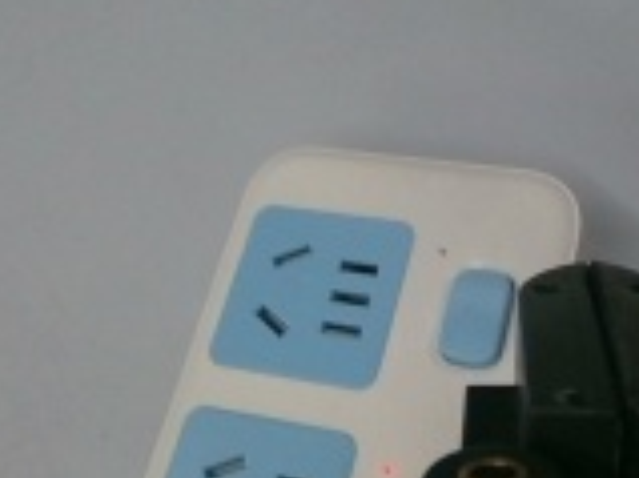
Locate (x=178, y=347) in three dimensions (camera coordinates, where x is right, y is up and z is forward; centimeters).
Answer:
(-3.1, -2.5, 20.7)

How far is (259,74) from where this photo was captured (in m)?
0.232

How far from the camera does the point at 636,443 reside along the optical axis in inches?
2.83

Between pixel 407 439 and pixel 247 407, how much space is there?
0.031m

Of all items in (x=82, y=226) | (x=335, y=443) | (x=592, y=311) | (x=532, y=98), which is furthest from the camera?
(x=82, y=226)

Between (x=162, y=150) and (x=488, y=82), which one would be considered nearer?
(x=488, y=82)

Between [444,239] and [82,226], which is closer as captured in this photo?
[444,239]

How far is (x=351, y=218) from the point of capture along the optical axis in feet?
0.565

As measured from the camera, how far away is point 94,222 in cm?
23.1

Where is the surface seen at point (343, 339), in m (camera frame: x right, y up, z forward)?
(0.005, -0.019, 0.163)

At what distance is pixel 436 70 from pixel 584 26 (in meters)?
0.038

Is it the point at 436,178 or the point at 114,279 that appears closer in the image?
the point at 436,178

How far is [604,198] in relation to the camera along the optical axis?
0.619ft

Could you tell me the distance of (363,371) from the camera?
0.518 ft

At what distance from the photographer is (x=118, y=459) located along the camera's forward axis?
200 millimetres

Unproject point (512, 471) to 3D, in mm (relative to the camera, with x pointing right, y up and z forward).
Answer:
(16, -20, 71)

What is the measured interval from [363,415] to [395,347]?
0.014 m

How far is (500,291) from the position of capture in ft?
0.516

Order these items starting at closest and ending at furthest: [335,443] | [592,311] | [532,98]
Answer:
[592,311] < [335,443] < [532,98]

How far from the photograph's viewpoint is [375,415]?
15.4cm

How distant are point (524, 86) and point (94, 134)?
11.3cm

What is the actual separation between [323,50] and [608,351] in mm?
159

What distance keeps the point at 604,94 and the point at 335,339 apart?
0.294 feet
